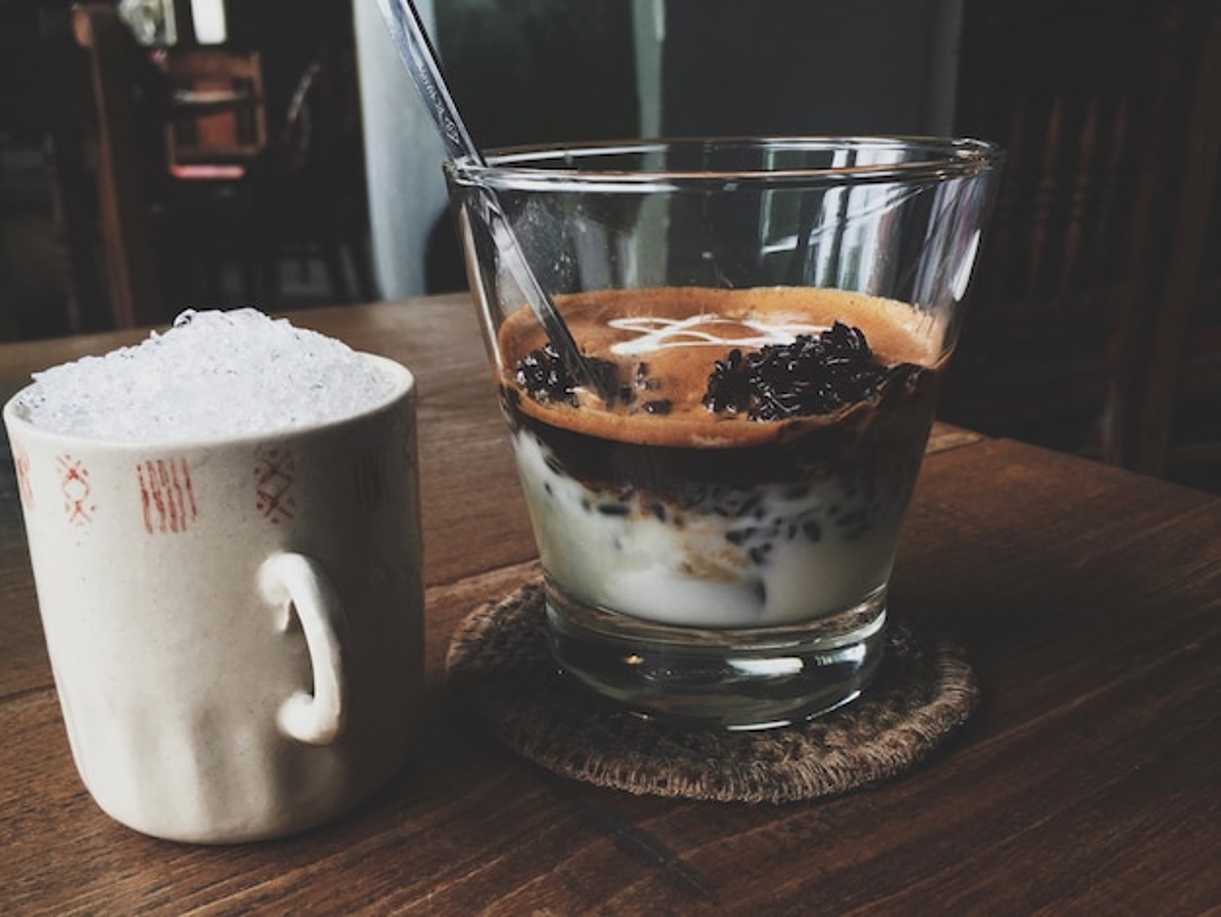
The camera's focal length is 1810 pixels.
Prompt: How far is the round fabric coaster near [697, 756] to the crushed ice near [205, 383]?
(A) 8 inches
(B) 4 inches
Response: (B)

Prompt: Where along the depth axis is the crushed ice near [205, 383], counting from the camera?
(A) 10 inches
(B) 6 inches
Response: (A)

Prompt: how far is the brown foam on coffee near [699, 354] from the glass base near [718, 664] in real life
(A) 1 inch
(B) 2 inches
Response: (B)

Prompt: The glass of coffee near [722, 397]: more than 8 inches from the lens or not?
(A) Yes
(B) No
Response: (A)

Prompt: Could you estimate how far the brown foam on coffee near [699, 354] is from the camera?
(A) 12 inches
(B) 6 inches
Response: (A)

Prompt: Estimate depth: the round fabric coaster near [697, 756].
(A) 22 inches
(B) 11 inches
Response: (B)

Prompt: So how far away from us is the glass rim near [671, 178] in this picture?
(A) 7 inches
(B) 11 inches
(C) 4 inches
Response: (B)

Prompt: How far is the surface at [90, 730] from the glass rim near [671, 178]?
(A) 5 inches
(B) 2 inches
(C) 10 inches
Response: (A)

